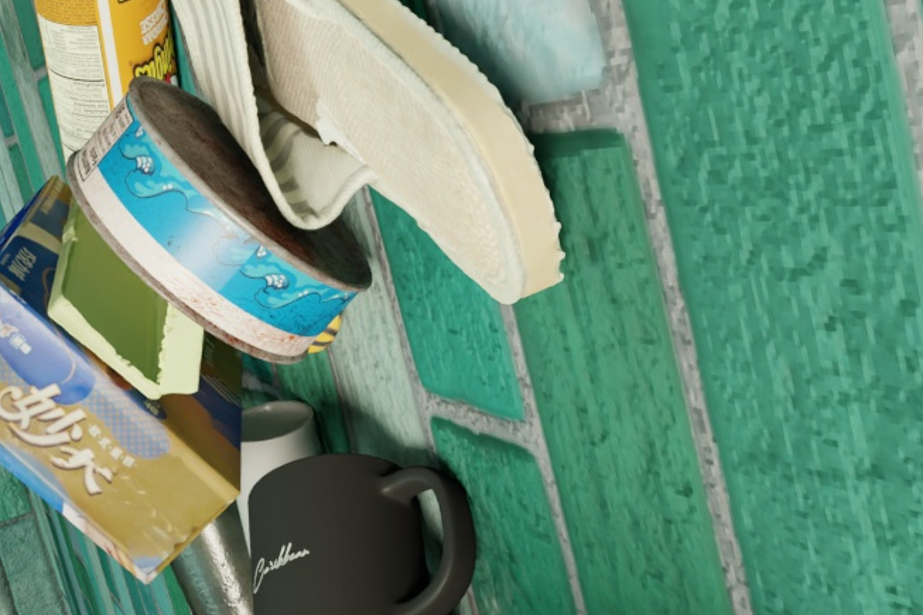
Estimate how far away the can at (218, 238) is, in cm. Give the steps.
Endpoints: (99, 126), (328, 325)
Actual size ≈ 12.7 cm
Apparent size = √((328 - 99)² + (325 - 126)²) = 303 px
Focal length ≈ 1300 px
Depth = focal length × actual size / apparent size = 1300 × 12.7 / 303 = 54.5 cm
